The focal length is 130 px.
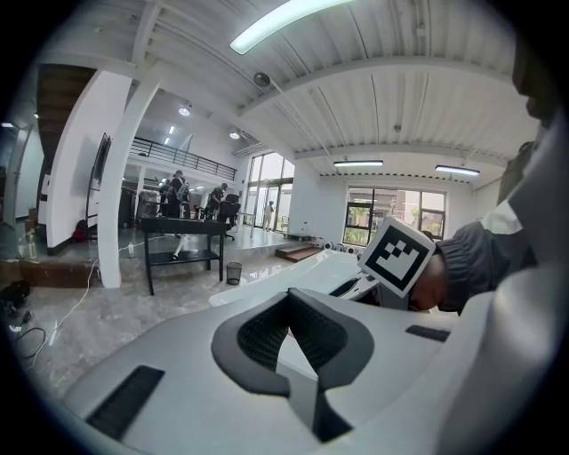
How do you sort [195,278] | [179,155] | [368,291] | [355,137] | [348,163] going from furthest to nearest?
1. [179,155]
2. [348,163]
3. [355,137]
4. [195,278]
5. [368,291]

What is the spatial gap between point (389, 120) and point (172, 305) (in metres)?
3.830

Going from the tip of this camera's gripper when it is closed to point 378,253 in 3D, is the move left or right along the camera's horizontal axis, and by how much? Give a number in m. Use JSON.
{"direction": "right", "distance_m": 0.094}

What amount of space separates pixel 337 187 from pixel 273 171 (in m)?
2.767

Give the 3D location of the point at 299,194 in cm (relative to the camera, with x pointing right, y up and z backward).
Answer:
(55.3, 127.3, -526.9)

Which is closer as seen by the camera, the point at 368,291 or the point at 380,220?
the point at 368,291

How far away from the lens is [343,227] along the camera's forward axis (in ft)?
14.745

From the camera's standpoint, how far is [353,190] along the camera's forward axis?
4502 mm

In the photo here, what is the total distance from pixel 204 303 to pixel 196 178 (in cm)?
560.7

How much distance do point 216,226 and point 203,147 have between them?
525.1 cm

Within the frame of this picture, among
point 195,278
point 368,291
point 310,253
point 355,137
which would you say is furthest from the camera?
point 310,253

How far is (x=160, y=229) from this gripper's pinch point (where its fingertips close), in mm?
1646

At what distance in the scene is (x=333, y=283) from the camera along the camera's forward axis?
71.3 cm

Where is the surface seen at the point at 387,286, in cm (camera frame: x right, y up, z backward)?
(11.0, -6.6, -11.8)

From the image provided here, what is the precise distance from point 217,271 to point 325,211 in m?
4.008

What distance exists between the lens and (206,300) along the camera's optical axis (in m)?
1.250

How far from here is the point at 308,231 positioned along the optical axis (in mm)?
5110

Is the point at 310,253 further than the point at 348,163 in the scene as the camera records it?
Yes

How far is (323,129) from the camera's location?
221.0 cm

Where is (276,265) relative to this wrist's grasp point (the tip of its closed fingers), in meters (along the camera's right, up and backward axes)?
(-0.205, -0.785, -2.676)

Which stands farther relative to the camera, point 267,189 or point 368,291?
point 267,189

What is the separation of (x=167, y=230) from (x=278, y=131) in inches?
104.28

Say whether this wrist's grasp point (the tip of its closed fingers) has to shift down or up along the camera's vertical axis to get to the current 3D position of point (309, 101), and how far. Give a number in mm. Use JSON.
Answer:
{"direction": "up", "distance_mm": 1930}

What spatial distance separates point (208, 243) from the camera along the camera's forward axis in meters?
1.960

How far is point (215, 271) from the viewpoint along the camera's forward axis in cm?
198.7

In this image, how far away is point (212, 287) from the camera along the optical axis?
1.532 m

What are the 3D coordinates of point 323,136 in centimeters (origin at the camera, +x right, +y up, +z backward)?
(78.9, 187.3, -244.9)
